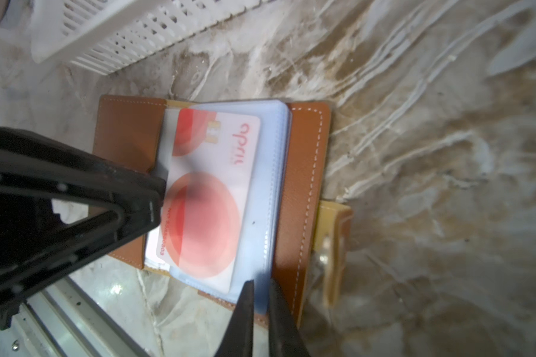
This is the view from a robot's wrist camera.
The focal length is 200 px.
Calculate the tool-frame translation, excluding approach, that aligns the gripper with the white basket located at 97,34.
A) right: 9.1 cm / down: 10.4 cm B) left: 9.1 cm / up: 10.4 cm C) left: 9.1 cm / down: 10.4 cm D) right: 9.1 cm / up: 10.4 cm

B

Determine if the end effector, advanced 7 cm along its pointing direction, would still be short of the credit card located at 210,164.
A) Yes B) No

B

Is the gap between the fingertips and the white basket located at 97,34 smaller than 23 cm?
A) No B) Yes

B

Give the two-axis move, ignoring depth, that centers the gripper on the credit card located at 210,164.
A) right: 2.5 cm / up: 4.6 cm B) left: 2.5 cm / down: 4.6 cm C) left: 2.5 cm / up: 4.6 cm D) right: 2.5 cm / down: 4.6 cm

C

